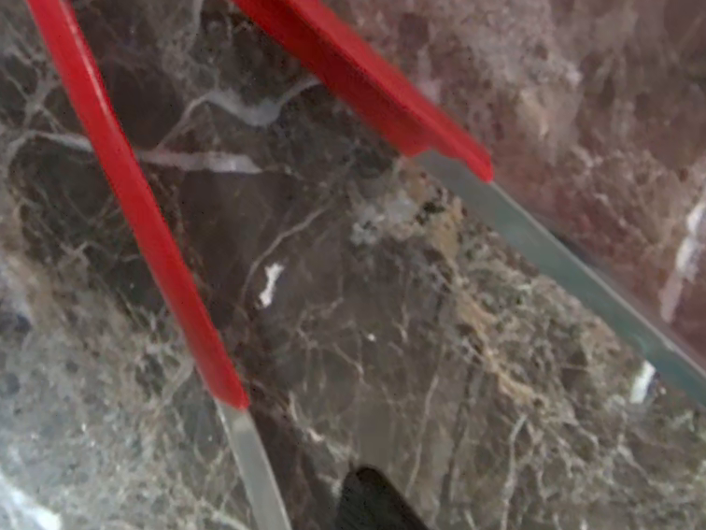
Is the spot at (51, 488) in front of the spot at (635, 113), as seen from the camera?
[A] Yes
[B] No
A

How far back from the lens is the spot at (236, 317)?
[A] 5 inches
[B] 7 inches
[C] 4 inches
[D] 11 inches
A

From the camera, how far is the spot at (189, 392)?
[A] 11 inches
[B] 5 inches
B

